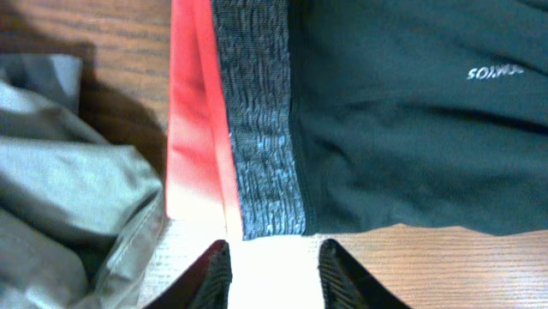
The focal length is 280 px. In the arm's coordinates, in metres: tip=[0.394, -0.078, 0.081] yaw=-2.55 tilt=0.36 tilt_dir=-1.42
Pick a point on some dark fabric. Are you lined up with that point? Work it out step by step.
Dark fabric: at (252, 30)
Spot straight below the gripper: (258, 207)
Offset right in the picture ≈ -0.003 m
Offset up in the picture ≈ 0.089 m
Picture right, in the arm's axes = (cos(yaw), sin(yaw)) = (cos(-2.55), sin(-2.55)) = (-0.830, -0.558)
Picture up, in the arm's axes = (-sin(yaw), cos(yaw)) = (0.558, -0.830)
Move = offset right · picture right + offset up · picture up = -0.003 · (-0.830, -0.558) + 0.089 · (0.558, -0.830) = (0.052, -0.072) m
Target = tip + move = (0.394, -0.078) + (0.052, -0.072) = (0.446, -0.150) m
Length of the move = √(0.052² + (-0.072)²) = 0.089 m
Lined up (within 0.02 m)? 0.089 ≥ 0.02, so no
